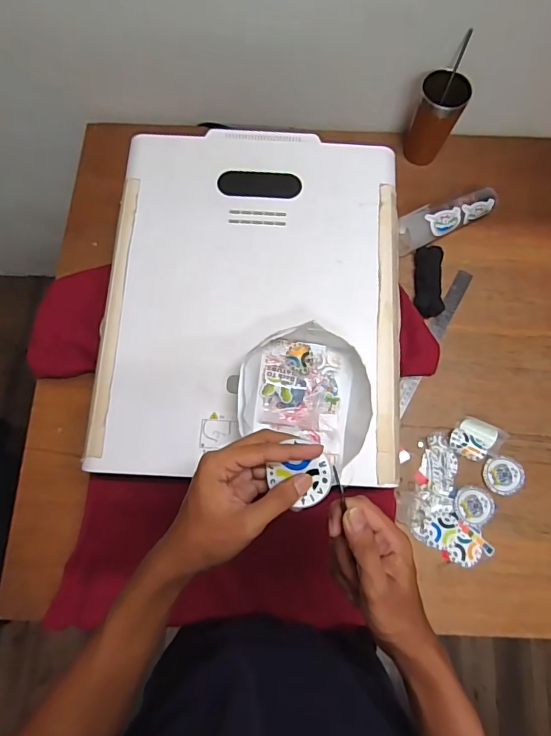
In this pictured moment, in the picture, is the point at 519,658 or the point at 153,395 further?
the point at 519,658

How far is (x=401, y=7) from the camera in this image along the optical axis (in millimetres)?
698

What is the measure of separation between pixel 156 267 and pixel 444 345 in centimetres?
49.1

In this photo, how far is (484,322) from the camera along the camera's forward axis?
0.788 meters

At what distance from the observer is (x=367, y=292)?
62.2 centimetres

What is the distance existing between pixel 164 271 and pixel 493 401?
57.0cm

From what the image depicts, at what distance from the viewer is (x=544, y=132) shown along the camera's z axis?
0.968 metres

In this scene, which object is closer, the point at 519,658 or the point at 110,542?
the point at 110,542

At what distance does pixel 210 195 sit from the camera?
0.657 metres

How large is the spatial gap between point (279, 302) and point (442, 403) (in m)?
0.341

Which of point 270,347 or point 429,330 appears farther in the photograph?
point 429,330

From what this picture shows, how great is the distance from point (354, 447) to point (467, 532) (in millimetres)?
288

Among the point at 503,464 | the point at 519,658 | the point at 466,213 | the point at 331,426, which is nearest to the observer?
the point at 331,426

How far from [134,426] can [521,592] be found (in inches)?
24.63

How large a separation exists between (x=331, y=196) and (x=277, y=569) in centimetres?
55.9

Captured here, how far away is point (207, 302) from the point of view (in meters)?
0.613

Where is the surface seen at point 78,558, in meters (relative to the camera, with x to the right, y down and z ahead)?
(-0.287, 0.277, 0.653)

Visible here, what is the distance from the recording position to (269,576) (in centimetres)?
67.3

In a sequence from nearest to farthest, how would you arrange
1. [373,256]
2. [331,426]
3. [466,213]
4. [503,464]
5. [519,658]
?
[331,426], [373,256], [503,464], [466,213], [519,658]

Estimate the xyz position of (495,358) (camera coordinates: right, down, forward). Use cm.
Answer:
(37.8, -1.6, 77.6)

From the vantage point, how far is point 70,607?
65.1cm

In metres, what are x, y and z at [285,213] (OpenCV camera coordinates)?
(0.015, -0.225, 0.653)

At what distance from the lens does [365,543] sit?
14.30 inches
